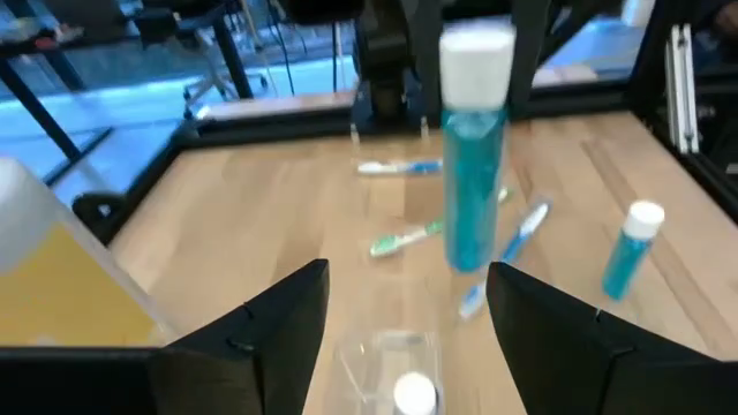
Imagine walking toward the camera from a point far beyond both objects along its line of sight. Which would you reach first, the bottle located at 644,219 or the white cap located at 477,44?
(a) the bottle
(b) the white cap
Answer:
a
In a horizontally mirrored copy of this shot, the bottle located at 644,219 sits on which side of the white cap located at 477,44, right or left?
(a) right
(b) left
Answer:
b
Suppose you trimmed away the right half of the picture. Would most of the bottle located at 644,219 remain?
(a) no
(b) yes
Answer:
a
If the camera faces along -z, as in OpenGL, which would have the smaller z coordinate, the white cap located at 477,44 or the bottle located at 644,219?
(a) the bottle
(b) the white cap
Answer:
a
